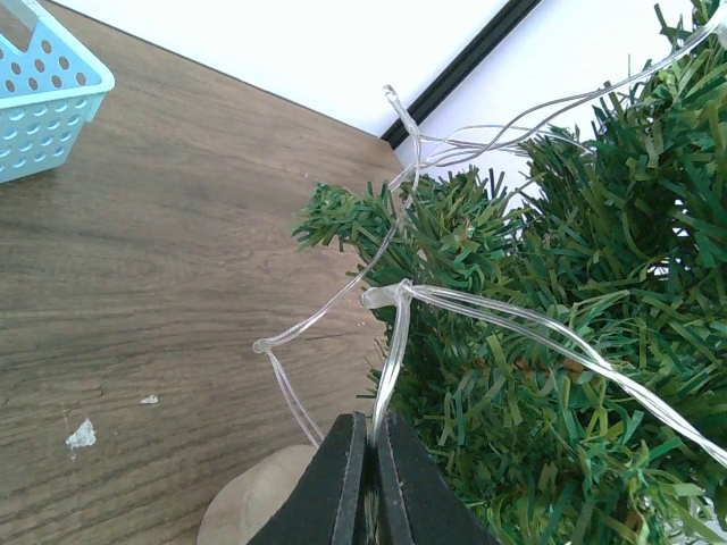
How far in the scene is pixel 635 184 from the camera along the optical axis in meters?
0.110

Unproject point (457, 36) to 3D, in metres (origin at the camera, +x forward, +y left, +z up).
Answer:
(0.784, -0.158, 0.426)

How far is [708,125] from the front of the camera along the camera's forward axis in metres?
0.097

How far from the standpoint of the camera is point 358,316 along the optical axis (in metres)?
0.482

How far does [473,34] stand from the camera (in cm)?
79.6

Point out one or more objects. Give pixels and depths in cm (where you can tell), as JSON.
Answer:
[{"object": "pot", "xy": [252, 502], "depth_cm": 24.1}, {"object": "light string", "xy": [395, 348]}, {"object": "green branches", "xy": [557, 414]}]

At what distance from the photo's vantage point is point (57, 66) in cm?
30.1

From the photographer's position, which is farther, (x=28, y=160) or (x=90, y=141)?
(x=90, y=141)

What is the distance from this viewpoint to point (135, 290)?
31.9 cm

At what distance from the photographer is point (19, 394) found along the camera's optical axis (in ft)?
0.775

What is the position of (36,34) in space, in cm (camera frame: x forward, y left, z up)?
(29.5, 22.2, 16.2)

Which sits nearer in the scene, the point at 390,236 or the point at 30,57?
the point at 390,236

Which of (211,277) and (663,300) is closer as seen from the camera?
(663,300)

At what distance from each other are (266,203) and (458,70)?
0.538 meters

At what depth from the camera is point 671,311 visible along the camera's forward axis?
0.113 metres

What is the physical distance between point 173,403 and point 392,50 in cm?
67.1

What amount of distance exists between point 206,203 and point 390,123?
1.886 ft

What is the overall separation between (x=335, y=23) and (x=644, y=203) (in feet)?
2.161
